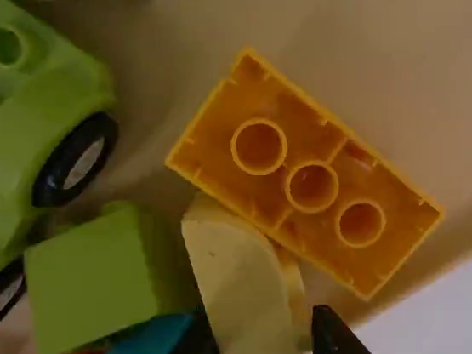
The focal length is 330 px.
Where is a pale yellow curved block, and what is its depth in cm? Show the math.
Location: (234, 258)
Endpoints: (203, 300), (281, 276)
Apparent size = sqrt((281 - 203)**2 + (300 - 276)**2) = 82 px
Physical size ~ 2.0 cm
Depth = focal length * physical size / apparent size = 330 * 2.0 / 82 = 8.0 cm
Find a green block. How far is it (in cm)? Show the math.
Location: (115, 272)
Endpoints: (85, 224), (121, 330)
Apparent size = sqrt((121 - 85)**2 + (330 - 224)**2) = 112 px
Physical size ~ 2.8 cm
Depth = focal length * physical size / apparent size = 330 * 2.8 / 112 = 8.2 cm
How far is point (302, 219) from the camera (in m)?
0.087
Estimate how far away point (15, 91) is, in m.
0.068
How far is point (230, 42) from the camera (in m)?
0.093
